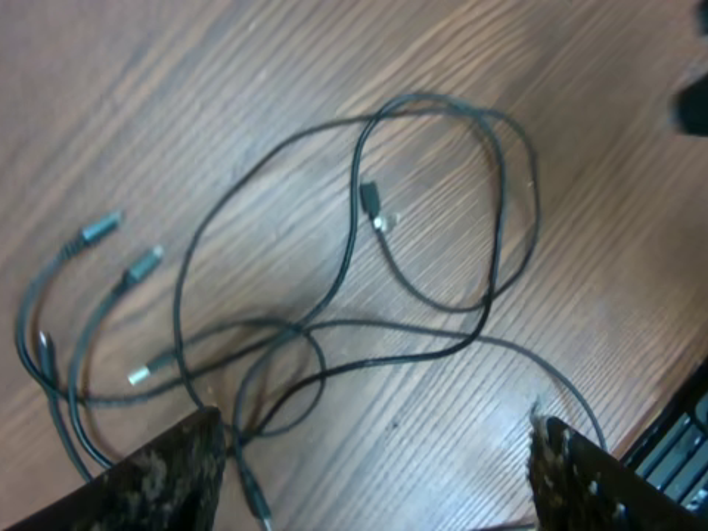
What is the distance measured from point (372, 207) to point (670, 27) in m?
0.307

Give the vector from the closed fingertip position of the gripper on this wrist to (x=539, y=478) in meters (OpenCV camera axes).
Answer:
(0.031, 0.007, -0.005)

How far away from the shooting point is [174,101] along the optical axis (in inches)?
13.21

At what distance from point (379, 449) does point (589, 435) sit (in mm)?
179

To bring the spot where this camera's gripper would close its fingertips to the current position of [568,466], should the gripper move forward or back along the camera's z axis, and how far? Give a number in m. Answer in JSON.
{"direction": "back", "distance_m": 0.020}

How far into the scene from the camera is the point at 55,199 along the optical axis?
1.069 feet

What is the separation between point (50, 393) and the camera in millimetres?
327

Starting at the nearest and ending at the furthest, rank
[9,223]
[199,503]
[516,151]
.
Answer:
[199,503] < [9,223] < [516,151]

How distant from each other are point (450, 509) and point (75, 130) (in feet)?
1.260

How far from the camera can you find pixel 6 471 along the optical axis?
32.4 cm

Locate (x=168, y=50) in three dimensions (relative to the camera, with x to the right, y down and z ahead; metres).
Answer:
(-0.126, -0.147, 0.334)

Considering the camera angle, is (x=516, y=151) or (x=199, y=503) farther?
(x=516, y=151)

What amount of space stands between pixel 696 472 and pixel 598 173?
0.266 meters

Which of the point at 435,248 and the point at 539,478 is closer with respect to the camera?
the point at 539,478

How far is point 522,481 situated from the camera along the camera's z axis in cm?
37.8

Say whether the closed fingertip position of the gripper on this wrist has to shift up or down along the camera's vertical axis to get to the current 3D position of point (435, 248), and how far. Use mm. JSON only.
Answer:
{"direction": "up", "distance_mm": 47}

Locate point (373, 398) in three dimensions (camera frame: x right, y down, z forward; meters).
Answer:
(0.015, 0.100, 0.359)

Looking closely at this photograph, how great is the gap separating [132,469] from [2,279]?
0.320 meters

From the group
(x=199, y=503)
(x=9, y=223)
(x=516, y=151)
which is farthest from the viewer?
(x=516, y=151)

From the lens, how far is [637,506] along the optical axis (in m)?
0.058

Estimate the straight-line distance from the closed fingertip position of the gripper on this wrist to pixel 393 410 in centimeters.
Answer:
27.8

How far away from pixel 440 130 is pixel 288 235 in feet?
0.460

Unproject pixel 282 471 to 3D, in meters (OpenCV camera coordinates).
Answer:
(-0.051, 0.149, 0.350)

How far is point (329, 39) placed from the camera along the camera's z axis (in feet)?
1.149

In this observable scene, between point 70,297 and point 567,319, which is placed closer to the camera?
point 70,297

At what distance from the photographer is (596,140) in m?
0.384

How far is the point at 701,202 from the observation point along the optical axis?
0.399m
